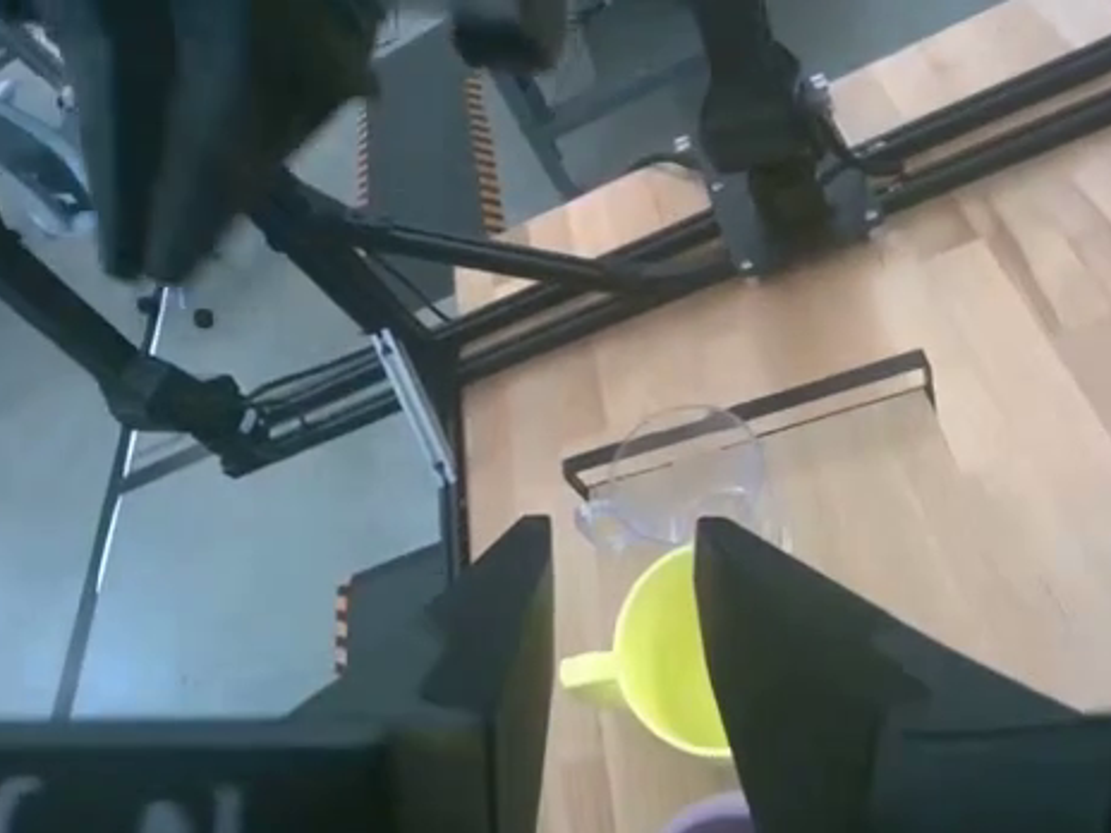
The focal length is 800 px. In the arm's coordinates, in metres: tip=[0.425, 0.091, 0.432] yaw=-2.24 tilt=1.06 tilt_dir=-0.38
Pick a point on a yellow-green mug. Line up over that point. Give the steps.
Yellow-green mug: at (645, 678)
Spot straight below the gripper: below the image
Gap right in the image ≈ -0.076 m
Gap up in the image ≈ 0.062 m
Image right, in the arm's axes = (cos(yaw), sin(yaw)) = (cos(-2.24), sin(-2.24)) = (-0.620, -0.784)
Image up, in the arm's axes = (-sin(yaw), cos(yaw)) = (0.784, -0.620)
Move = gap right * image right + gap up * image up = -0.076 * (-0.620, -0.784) + 0.062 * (0.784, -0.620) = (0.096, 0.021) m
Goal = tip + move = (0.425, 0.091) + (0.096, 0.021) = (0.521, 0.112) m
Distance to move = sqrt(0.096^2 + 0.021^2) = 0.098 m
Lined up before the move (within 0.02 m)? 0.098 >= 0.02, so no
